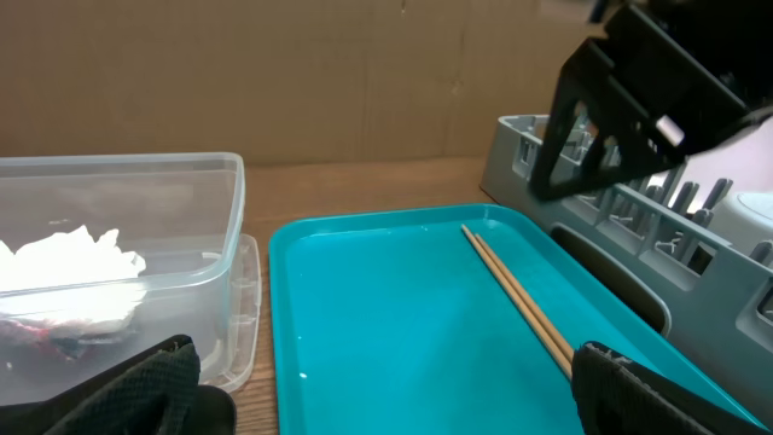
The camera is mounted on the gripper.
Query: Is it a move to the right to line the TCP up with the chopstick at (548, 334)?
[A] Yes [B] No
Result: A
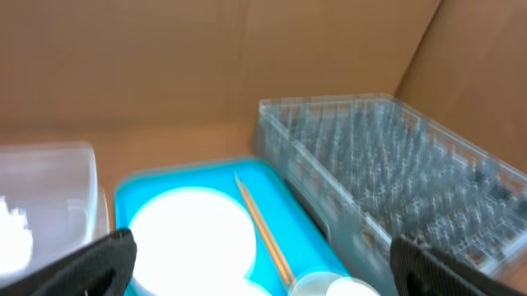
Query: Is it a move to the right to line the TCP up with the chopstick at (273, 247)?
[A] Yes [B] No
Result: A
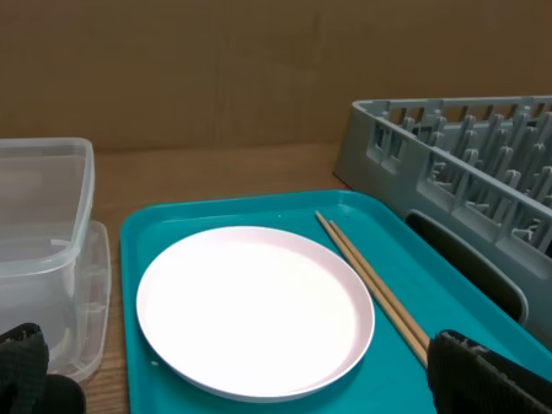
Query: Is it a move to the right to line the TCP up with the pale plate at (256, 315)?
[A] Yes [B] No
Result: A
